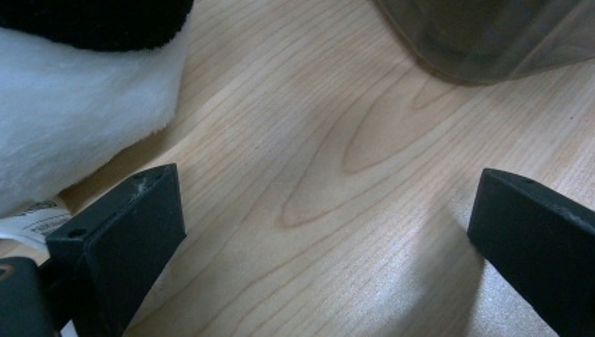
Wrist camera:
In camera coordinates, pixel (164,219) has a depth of 3.0 inches.
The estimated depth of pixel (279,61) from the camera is 5.0 inches.
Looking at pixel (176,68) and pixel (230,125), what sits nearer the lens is pixel (176,68).
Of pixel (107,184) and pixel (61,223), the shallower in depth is pixel (61,223).
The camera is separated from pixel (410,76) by 4.9 inches.
